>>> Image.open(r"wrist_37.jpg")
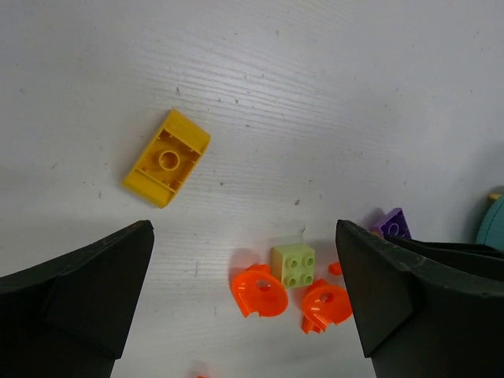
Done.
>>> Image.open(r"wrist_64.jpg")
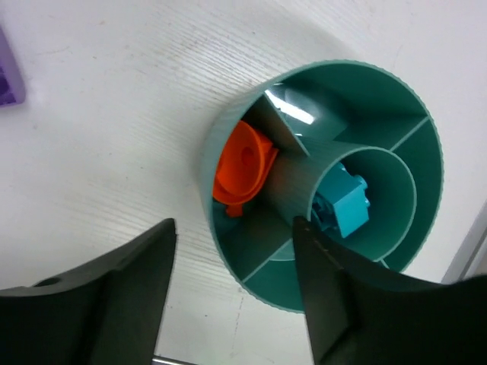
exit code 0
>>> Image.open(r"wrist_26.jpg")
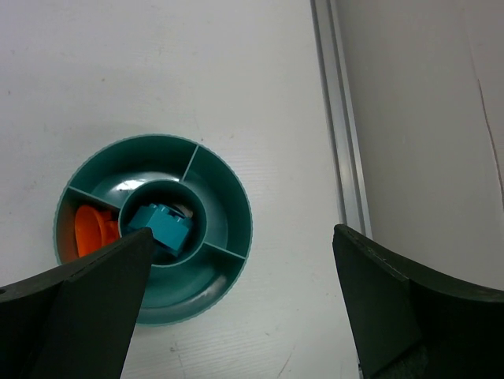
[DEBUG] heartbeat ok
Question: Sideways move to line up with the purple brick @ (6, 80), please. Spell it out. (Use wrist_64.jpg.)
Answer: Left fourteen centimetres

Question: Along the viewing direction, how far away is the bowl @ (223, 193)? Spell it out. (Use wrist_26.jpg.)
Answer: Thirty centimetres

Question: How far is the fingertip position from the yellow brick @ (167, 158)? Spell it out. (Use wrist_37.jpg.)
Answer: Eight centimetres

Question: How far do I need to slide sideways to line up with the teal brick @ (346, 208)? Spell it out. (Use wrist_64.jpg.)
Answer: Right six centimetres

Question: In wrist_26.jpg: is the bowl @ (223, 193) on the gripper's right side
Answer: No

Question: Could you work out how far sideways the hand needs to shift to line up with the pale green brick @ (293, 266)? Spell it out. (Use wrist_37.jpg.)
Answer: Right four centimetres

